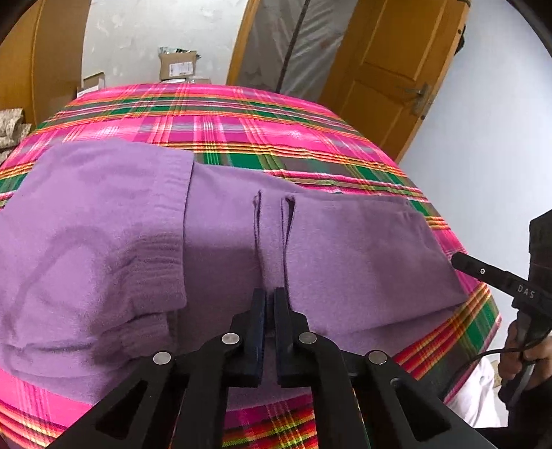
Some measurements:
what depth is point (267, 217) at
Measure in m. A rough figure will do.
roughly 0.16 meters
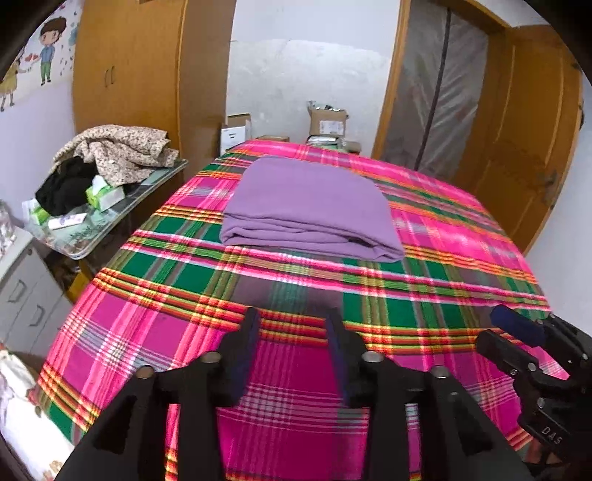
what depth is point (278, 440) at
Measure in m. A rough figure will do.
roughly 0.12 meters
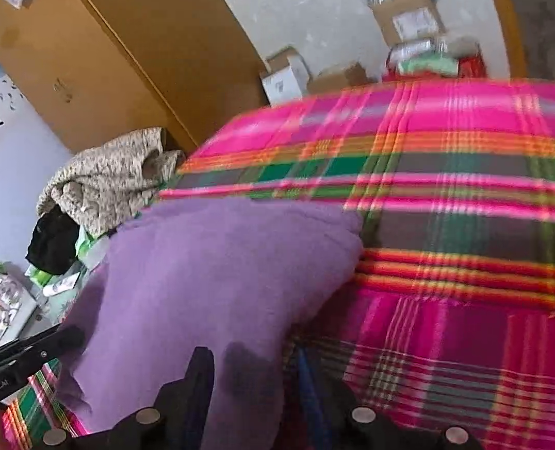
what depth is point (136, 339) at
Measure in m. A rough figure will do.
roughly 0.16 meters
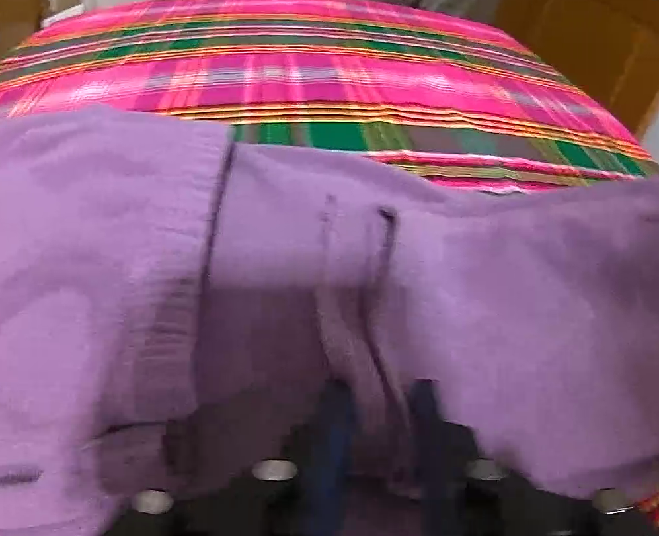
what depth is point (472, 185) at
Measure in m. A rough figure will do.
roughly 0.23 meters
